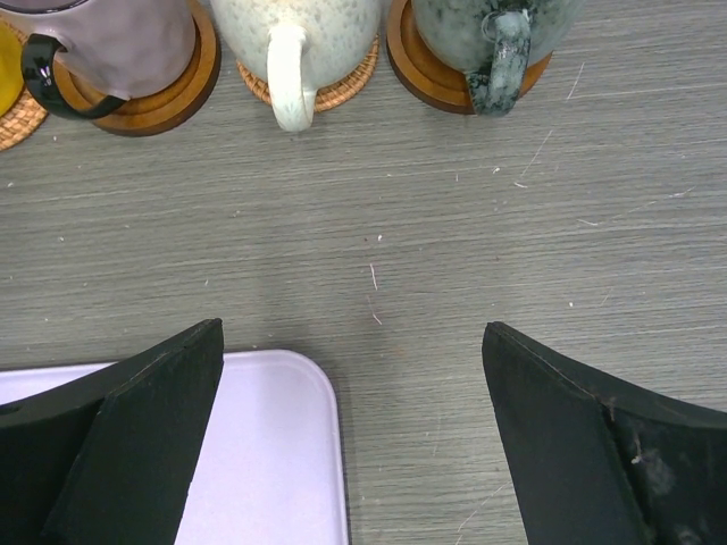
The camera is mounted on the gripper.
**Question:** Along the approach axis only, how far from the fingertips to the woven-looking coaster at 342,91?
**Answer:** Something like 0.196 metres.

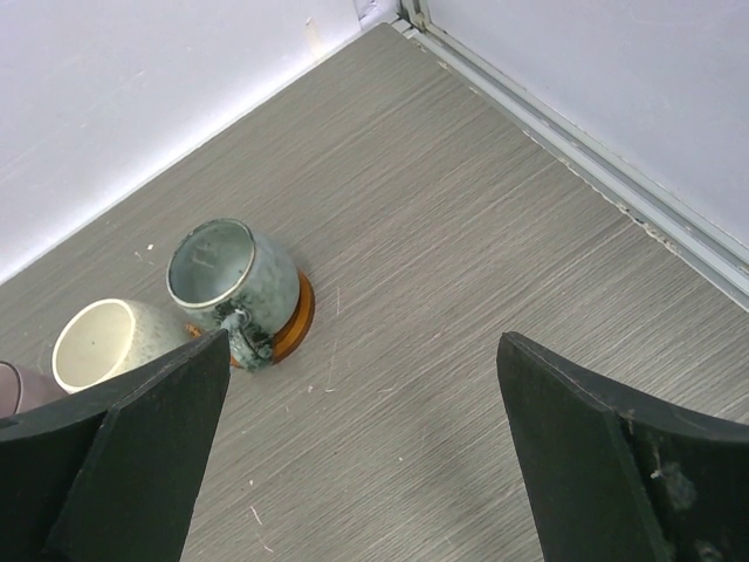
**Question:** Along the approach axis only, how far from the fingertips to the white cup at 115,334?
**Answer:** Something like 0.132 metres.

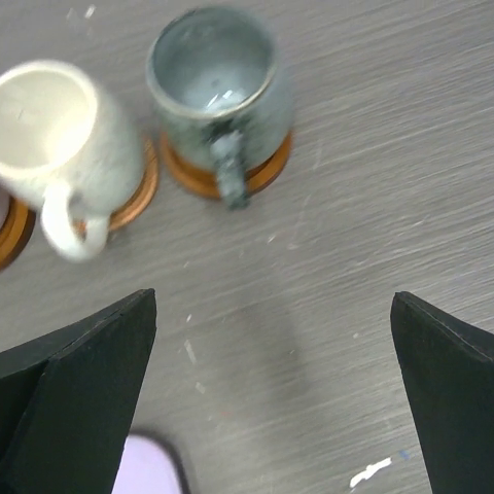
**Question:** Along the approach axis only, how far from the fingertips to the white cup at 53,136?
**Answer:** Something like 0.153 metres.

